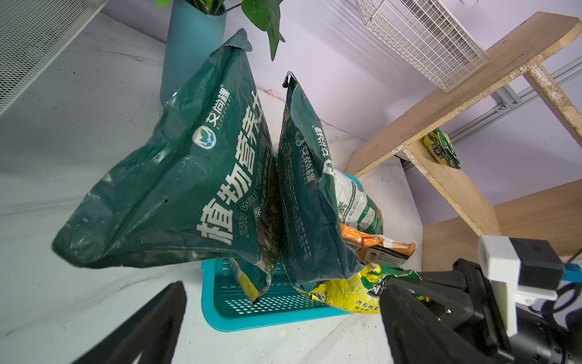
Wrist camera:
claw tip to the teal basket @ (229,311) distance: 0.209 m
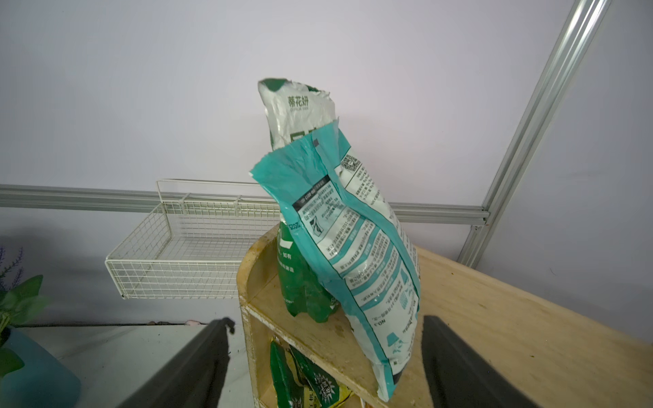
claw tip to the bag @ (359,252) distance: 0.075 m
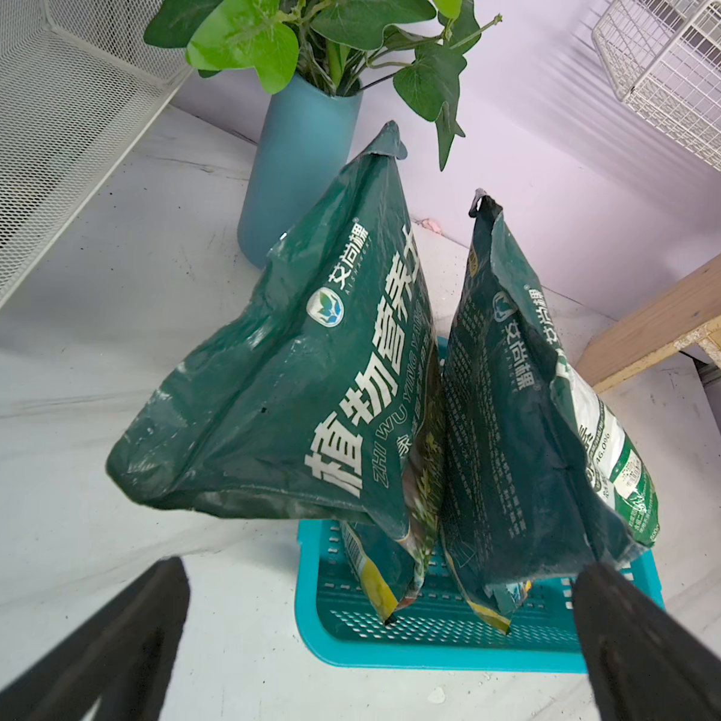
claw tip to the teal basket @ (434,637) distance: 0.247 m
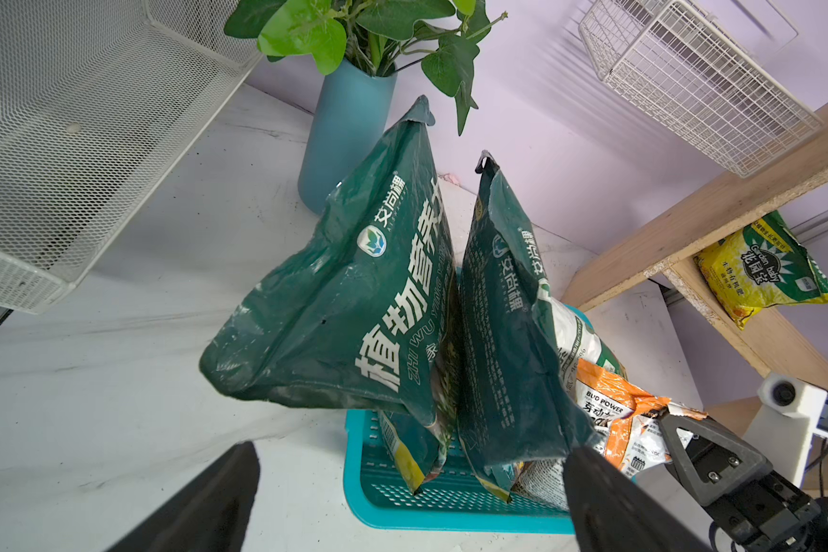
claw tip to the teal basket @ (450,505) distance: 0.246 m
